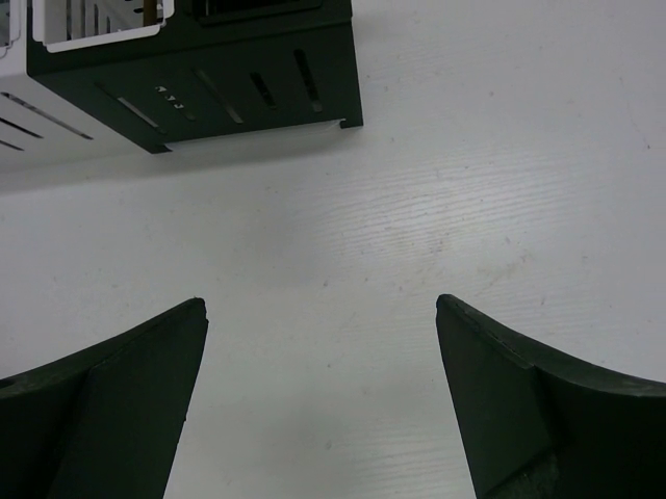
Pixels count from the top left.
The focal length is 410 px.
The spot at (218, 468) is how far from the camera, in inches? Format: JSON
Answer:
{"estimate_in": 12.7}
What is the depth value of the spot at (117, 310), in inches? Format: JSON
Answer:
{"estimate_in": 13.7}
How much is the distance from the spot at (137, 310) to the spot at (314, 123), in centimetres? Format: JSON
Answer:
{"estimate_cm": 21.4}
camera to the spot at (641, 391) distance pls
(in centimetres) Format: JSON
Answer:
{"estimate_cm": 6.1}
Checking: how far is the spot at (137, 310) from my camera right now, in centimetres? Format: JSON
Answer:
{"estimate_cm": 34.5}
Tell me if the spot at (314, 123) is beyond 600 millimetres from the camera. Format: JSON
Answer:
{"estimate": false}
